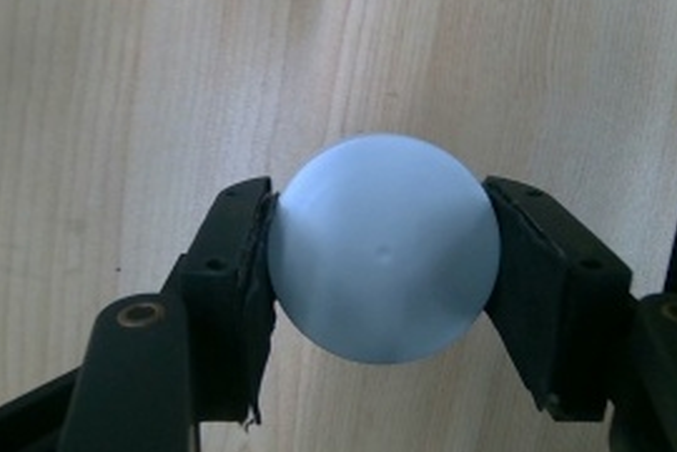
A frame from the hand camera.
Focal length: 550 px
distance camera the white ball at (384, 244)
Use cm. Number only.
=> 8.0
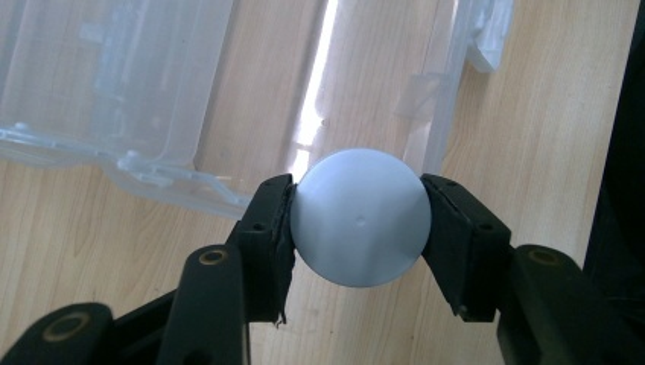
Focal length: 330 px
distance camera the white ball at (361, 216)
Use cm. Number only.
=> 8.2
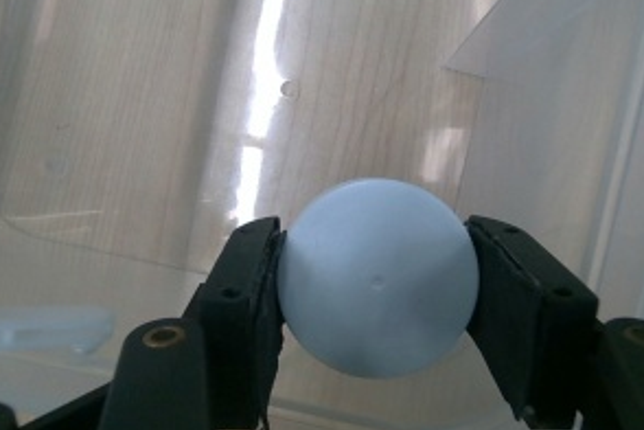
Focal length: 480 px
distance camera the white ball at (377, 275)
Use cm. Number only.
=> 8.2
